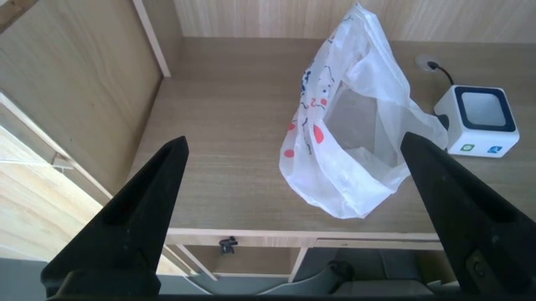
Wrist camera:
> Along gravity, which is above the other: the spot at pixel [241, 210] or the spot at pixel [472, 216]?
the spot at pixel [472, 216]
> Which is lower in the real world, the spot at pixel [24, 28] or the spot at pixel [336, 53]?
the spot at pixel [336, 53]
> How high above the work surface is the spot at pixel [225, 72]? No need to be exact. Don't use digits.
zero centimetres
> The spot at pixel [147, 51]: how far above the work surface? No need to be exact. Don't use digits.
seven centimetres
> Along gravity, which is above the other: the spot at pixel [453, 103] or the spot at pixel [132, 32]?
the spot at pixel [132, 32]
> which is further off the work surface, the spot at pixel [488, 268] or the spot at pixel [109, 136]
the spot at pixel [488, 268]
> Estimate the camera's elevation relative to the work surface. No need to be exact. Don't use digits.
forty centimetres
